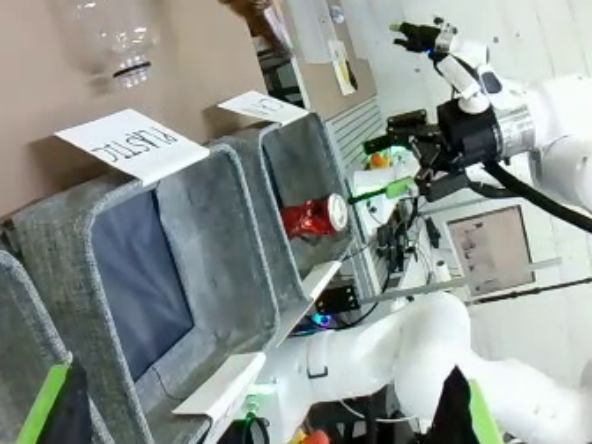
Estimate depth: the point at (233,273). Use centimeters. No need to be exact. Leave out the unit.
71

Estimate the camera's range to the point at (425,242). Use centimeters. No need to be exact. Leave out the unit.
291

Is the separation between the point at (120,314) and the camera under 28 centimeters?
no

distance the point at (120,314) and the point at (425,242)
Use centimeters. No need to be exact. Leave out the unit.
245

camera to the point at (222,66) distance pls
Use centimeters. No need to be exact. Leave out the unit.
94

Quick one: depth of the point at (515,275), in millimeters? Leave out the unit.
2922

